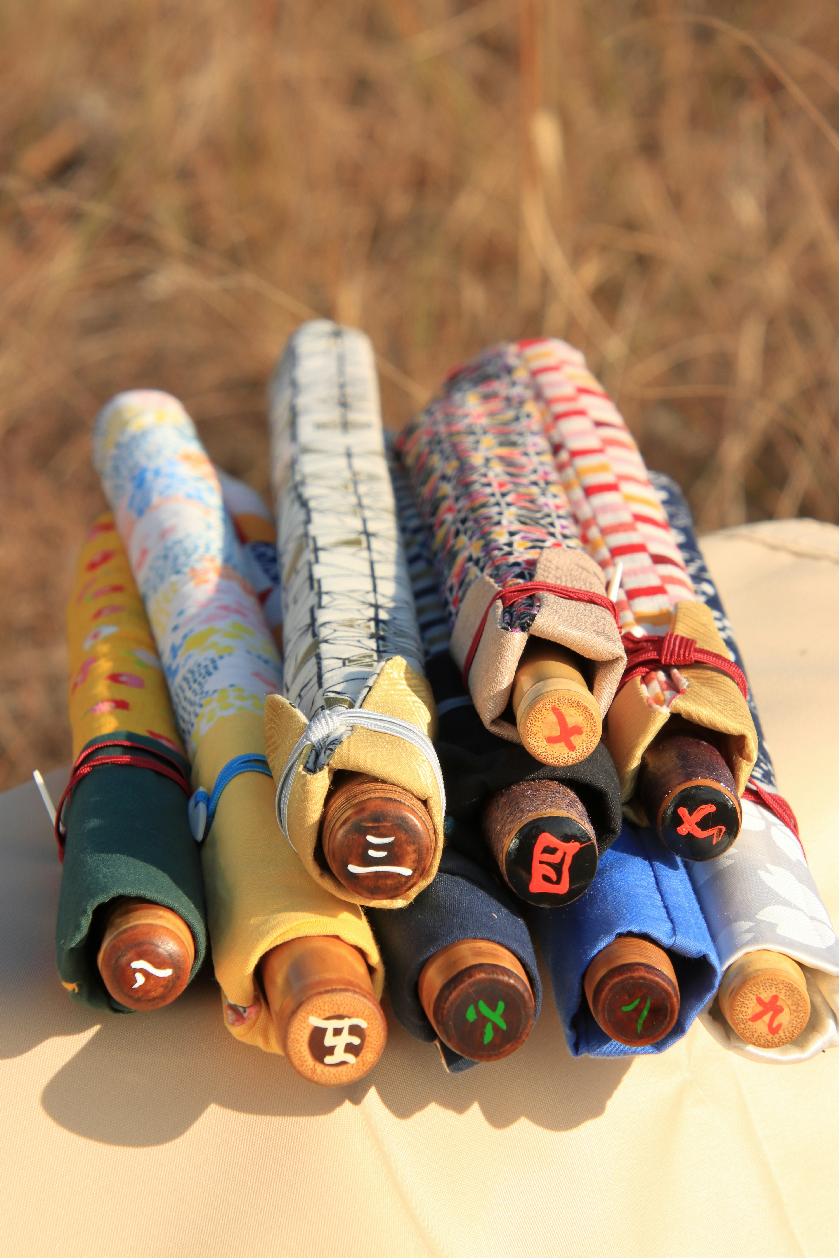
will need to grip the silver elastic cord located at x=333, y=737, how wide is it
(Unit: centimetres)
3.2 cm

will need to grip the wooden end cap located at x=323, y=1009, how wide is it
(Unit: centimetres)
2.1 cm

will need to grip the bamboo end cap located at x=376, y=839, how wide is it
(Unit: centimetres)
2.3 cm

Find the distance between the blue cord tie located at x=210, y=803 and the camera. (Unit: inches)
14.0 in

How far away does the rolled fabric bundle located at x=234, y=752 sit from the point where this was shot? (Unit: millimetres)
361 mm

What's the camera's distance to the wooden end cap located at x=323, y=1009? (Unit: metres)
0.303 m

